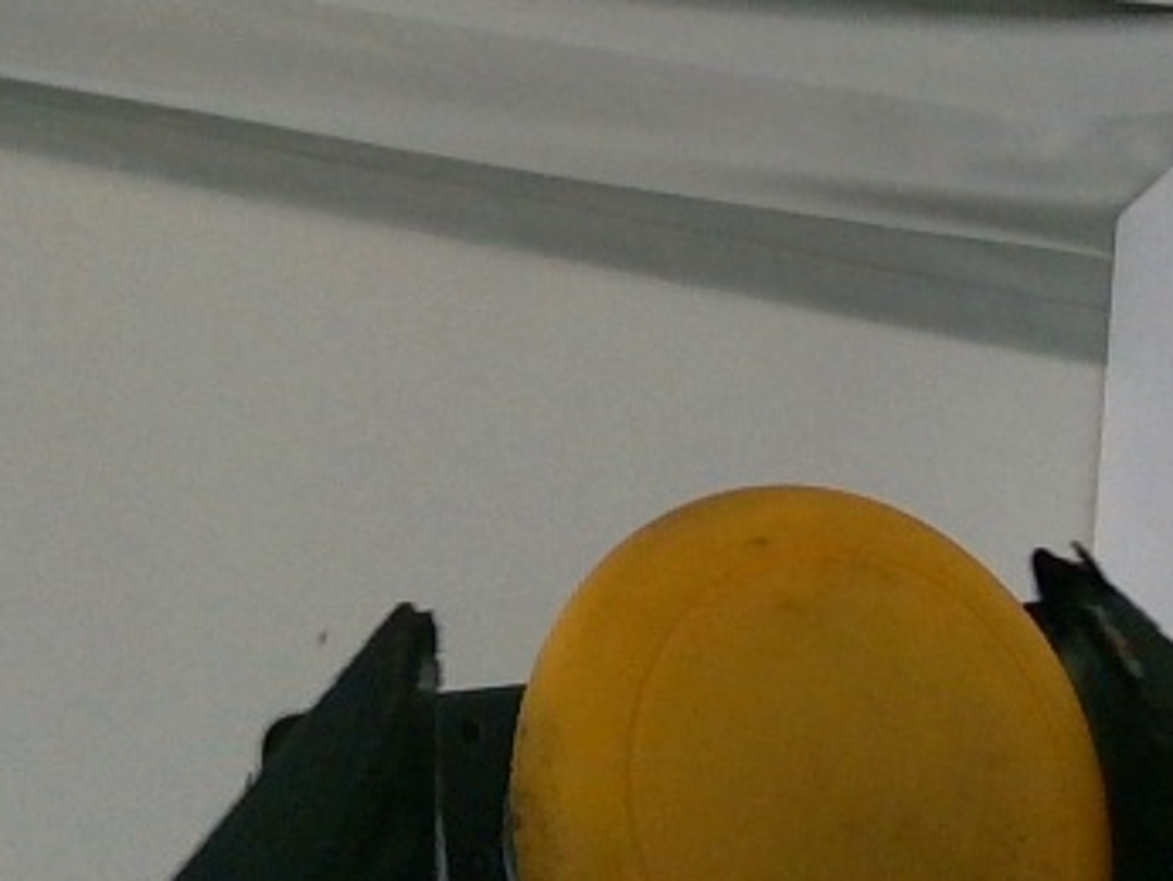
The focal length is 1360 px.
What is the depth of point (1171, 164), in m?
0.73
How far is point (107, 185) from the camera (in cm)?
82.4
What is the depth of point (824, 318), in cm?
81.3
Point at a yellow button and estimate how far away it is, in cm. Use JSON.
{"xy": [810, 818], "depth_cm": 7.9}
